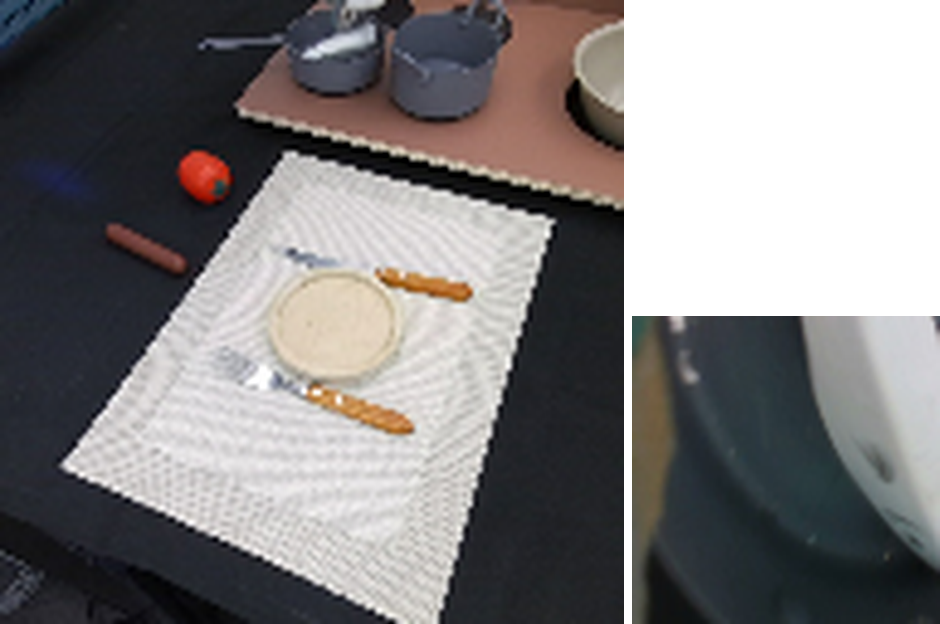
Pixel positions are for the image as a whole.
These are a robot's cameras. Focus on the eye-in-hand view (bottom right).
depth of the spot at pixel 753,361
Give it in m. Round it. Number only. 0.17
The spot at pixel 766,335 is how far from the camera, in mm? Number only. 166
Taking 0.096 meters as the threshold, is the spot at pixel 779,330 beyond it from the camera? Yep
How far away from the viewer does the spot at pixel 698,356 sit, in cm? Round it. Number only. 17
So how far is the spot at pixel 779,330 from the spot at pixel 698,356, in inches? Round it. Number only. 1
